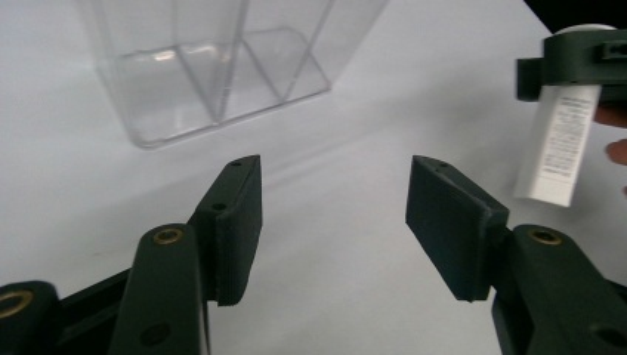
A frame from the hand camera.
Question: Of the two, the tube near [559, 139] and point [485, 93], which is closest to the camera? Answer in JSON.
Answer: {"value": "tube near [559, 139]"}

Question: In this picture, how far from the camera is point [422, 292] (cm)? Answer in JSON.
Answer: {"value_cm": 18.2}

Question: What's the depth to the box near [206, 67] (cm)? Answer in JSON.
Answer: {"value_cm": 12.8}

